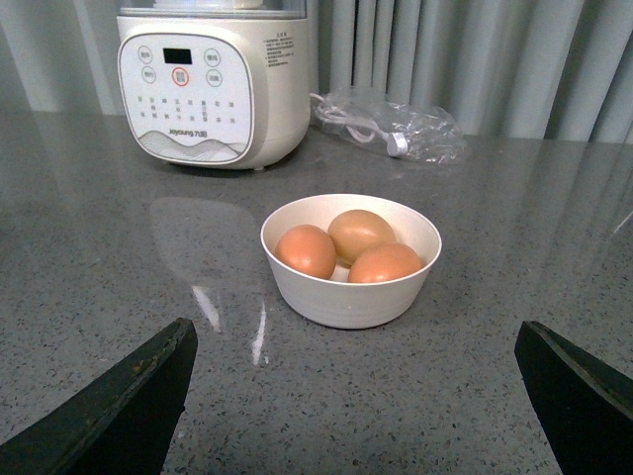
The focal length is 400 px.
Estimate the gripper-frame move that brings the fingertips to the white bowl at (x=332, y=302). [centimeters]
It's 0.1 cm right, 7.4 cm down and 10.3 cm forward in the gripper's frame.
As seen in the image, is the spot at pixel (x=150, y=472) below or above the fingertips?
The spot at pixel (x=150, y=472) appears below the fingertips in the image.
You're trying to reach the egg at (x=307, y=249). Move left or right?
That's left.
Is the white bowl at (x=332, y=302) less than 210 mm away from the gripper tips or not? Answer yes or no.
yes
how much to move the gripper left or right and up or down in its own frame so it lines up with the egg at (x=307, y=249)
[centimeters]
The in-plane displacement from the gripper axis to the egg at (x=307, y=249) amounts to 1.5 cm left and 6.4 cm down.
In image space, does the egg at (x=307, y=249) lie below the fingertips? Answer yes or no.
No.
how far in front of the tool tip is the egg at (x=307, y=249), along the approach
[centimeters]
14.5 cm in the pointing direction.
